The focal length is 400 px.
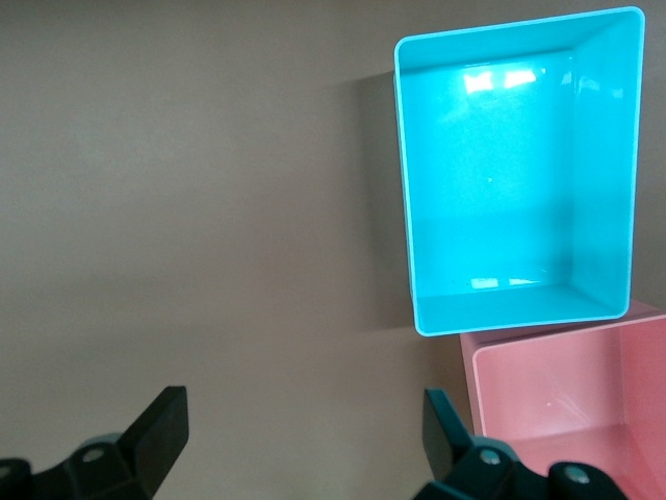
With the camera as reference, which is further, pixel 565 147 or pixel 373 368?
pixel 373 368

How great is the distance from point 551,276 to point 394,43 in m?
0.366

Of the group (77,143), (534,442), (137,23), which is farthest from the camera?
(534,442)

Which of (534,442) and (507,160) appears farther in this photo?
(534,442)

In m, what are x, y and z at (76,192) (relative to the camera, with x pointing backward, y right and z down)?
(-0.536, -0.348, -0.080)

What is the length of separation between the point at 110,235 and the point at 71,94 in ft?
0.611

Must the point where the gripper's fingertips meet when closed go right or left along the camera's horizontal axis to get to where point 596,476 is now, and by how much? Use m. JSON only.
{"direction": "right", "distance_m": 0.073}

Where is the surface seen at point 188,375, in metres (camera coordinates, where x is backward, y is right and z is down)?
(-0.587, -0.215, 0.181)

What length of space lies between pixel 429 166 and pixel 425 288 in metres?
0.163

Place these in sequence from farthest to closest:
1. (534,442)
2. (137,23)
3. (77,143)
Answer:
(534,442) > (77,143) > (137,23)

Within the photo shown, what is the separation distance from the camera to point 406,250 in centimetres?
54.0

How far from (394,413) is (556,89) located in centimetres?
48.5

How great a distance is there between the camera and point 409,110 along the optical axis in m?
0.504

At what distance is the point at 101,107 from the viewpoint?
0.513 meters

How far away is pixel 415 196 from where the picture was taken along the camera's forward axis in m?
0.526

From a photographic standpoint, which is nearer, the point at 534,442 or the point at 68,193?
the point at 68,193

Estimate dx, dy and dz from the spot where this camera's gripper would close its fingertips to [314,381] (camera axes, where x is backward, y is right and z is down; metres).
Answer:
(-0.419, -0.019, 0.129)

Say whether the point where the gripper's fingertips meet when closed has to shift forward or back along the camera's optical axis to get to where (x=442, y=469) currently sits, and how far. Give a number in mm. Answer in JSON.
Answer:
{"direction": "back", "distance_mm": 44}

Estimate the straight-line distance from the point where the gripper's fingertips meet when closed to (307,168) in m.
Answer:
0.396

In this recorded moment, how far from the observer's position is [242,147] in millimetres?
518

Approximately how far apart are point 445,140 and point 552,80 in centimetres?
14.5

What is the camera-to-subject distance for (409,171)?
51.9 centimetres

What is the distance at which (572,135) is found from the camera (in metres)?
0.503

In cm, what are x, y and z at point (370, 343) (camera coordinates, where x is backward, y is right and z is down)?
(-56.8, 5.0, 12.9)

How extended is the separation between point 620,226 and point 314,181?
1.172 feet

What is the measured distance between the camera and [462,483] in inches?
3.72

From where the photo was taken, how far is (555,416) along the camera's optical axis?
0.585 m
